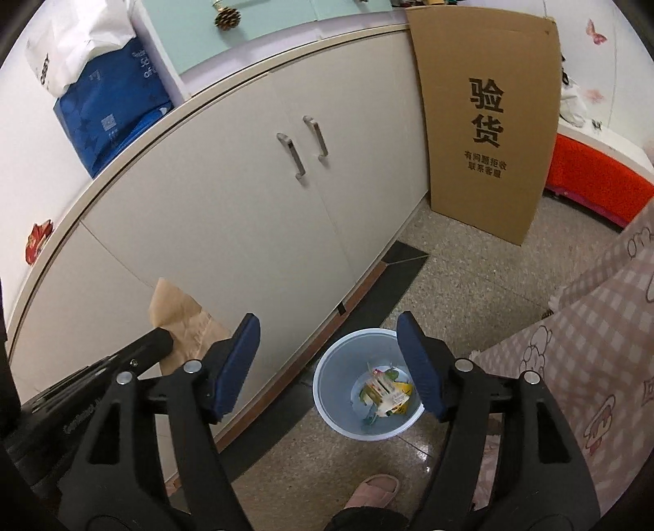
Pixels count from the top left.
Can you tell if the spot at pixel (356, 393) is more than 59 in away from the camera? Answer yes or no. no
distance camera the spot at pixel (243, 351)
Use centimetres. 9 cm
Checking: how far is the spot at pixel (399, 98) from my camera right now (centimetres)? 61 cm
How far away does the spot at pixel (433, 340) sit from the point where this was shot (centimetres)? 9 cm
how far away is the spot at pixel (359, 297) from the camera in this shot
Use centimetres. 86 cm
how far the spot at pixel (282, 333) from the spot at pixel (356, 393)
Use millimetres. 281 mm
